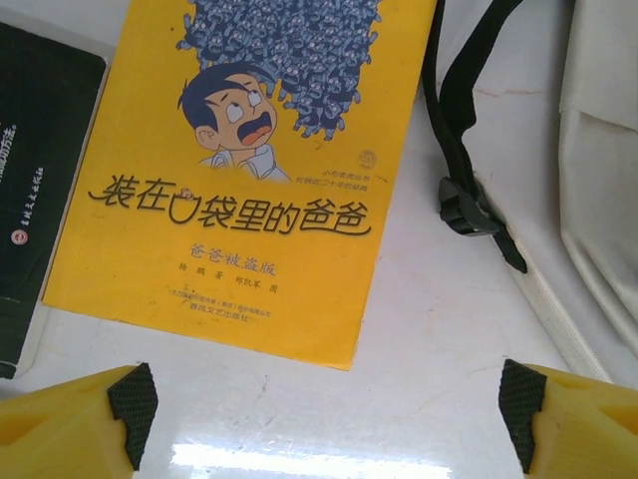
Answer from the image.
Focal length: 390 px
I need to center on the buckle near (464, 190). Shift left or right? right
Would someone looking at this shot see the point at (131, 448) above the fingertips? No.
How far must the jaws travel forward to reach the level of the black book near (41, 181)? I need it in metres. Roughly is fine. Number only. 0.09
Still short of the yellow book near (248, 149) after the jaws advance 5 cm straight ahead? Yes.
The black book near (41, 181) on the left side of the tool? Yes.
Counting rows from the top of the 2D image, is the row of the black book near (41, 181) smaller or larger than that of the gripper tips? Smaller.
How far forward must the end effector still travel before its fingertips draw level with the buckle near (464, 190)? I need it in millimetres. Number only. 115
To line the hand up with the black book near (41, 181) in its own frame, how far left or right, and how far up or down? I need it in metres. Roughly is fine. left 0.12 and up 0.02
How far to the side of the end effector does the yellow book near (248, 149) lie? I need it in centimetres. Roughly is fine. left 4
